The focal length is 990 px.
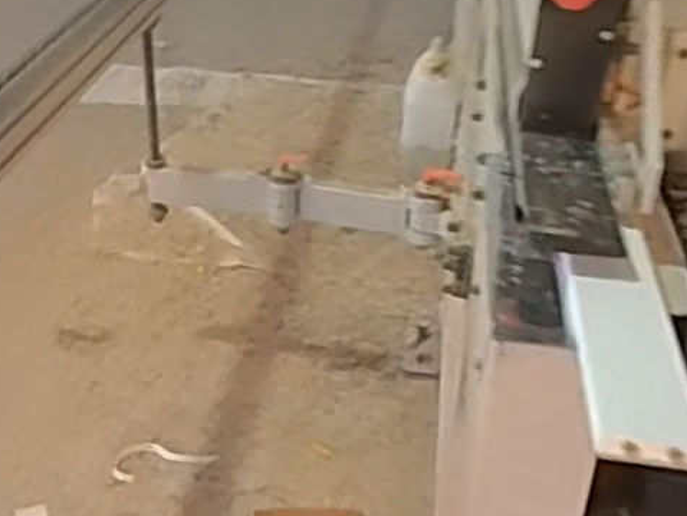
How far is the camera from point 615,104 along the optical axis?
43.43 inches

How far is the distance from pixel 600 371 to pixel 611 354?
0.066 ft

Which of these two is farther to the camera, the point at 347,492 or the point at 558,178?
the point at 347,492

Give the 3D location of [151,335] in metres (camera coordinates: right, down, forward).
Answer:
(-0.474, 0.190, 2.383)

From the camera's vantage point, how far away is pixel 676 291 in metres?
0.918

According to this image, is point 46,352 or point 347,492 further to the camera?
point 46,352

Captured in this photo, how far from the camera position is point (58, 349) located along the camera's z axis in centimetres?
228.8

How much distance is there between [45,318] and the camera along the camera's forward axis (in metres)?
2.399

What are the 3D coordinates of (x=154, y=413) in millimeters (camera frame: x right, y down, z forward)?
(-419, 341, 2142)

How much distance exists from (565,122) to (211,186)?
1.833 m

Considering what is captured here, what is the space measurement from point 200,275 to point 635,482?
1686mm

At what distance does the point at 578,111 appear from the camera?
108.3cm

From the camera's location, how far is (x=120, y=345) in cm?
233.7

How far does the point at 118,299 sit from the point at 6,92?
1253 millimetres

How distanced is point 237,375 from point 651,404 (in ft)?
5.269

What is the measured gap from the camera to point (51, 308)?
2438mm

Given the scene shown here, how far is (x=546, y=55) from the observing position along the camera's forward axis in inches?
41.40

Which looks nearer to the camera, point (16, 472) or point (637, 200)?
point (637, 200)

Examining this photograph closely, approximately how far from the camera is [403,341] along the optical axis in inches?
91.52

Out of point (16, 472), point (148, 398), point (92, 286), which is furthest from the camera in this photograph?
point (92, 286)

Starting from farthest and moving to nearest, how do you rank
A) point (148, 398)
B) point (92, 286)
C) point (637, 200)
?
point (92, 286) → point (148, 398) → point (637, 200)

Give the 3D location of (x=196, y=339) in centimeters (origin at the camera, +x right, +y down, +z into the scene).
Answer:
(-36.4, 20.0, 239.0)

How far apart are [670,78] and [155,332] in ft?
4.977
